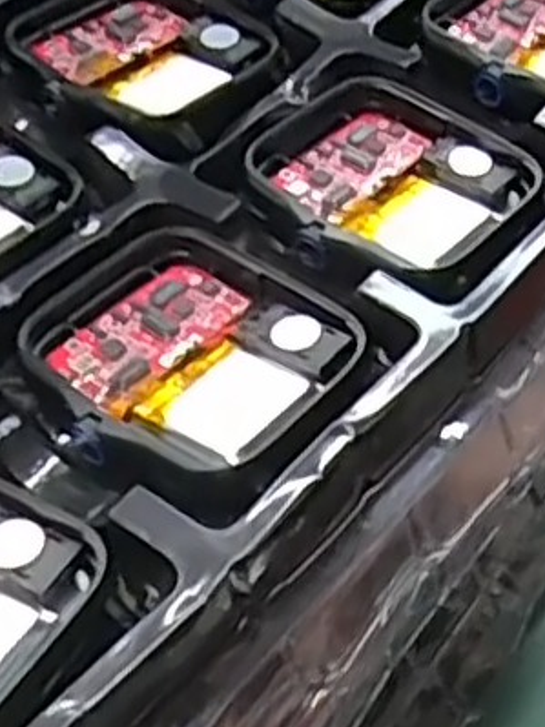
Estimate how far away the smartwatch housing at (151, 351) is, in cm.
16.0
